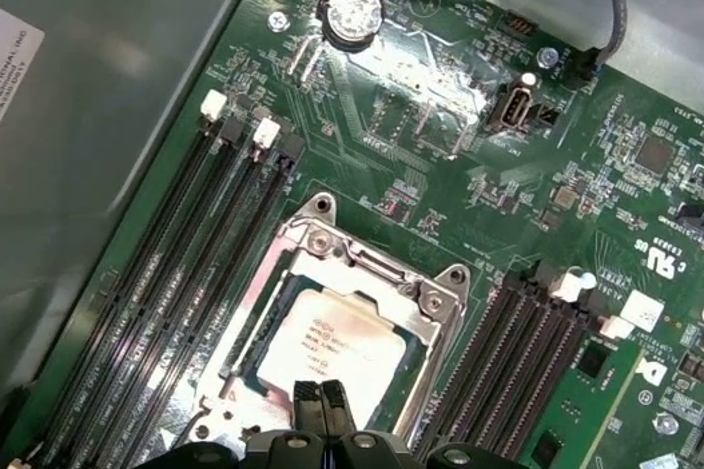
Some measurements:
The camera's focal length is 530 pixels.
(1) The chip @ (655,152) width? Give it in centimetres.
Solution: 1.2 centimetres
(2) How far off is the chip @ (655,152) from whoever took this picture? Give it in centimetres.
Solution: 19.4 centimetres
